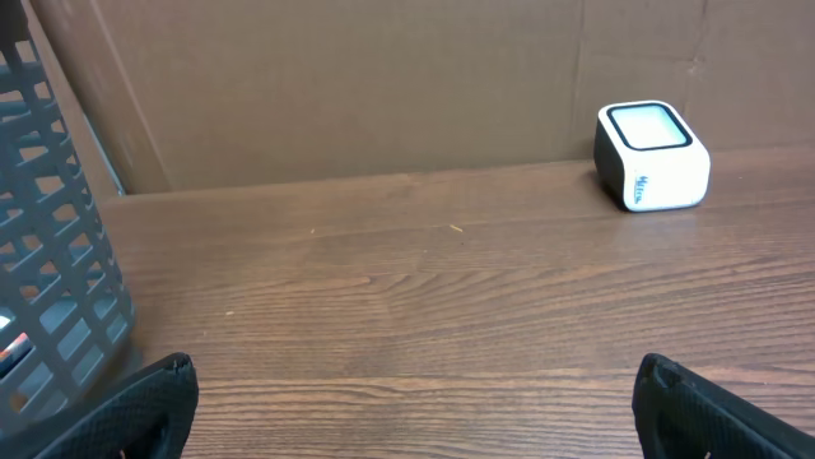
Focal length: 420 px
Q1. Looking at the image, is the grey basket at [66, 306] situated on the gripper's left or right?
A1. left

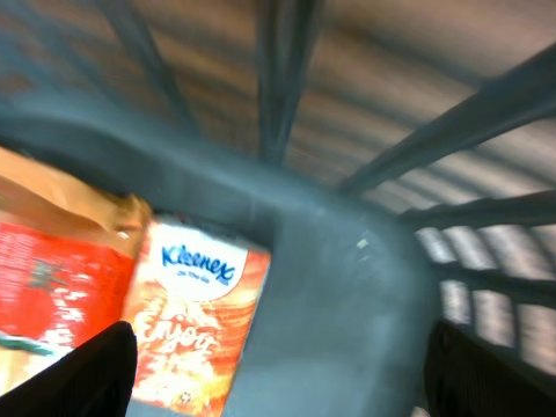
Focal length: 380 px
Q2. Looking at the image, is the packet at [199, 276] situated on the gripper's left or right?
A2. left

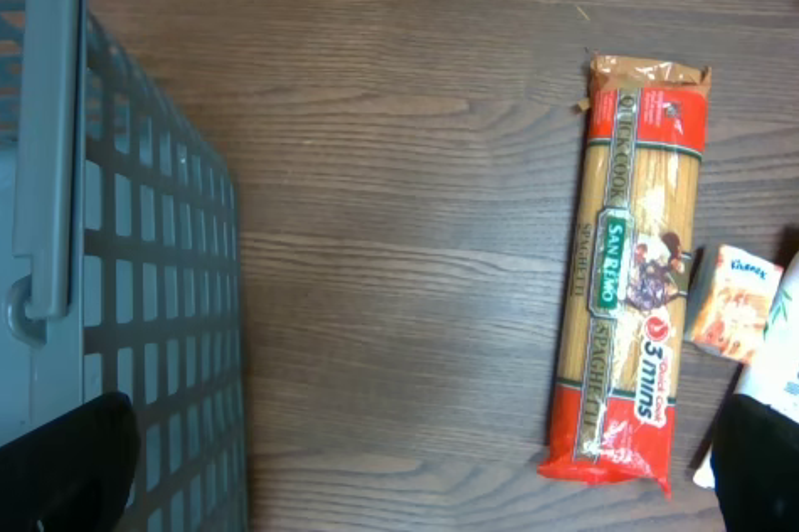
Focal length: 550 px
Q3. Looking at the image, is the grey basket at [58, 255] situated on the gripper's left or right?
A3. left

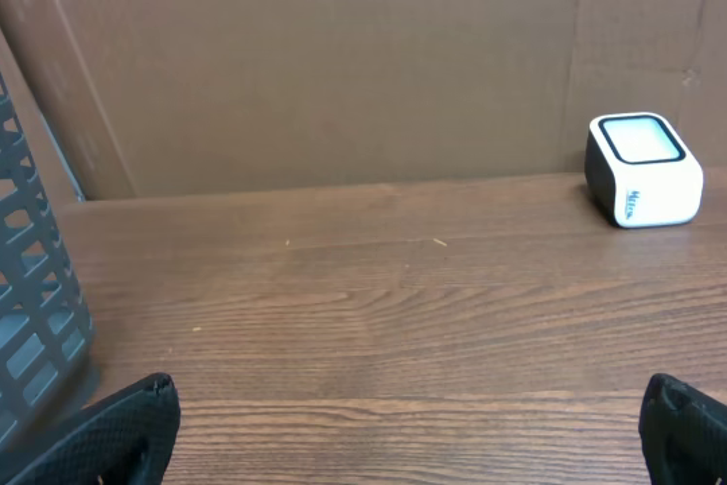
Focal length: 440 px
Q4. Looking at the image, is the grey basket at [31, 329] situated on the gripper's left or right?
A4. left

